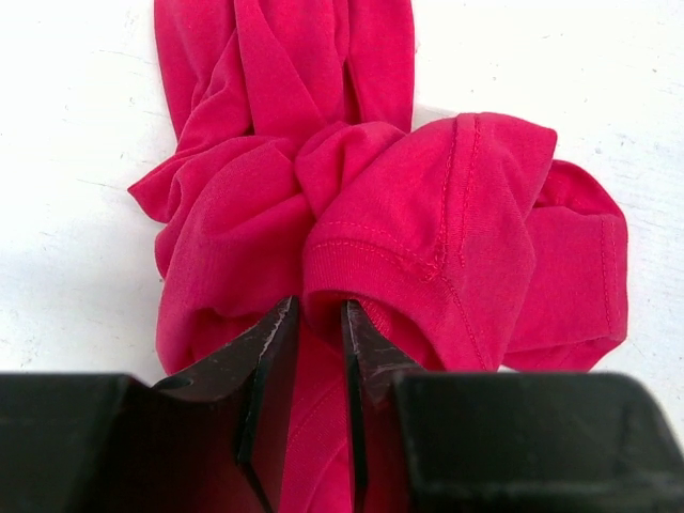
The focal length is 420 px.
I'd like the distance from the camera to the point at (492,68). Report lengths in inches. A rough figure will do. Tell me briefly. The camera is separated from the point at (492,68) by 9 in.
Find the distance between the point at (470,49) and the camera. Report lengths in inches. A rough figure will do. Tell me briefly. The range from the camera to the point at (470,49) is 9 in.
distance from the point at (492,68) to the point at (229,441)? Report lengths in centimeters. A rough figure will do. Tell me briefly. Straight-line distance, the point at (492,68) to the point at (229,441): 22 cm.
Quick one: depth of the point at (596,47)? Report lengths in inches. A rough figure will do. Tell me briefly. Along the camera's viewing axis, the point at (596,47) is 9 in out.
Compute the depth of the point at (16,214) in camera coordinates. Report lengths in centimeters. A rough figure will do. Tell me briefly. The point at (16,214) sits 20 cm from the camera.
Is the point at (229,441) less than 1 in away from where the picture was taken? no
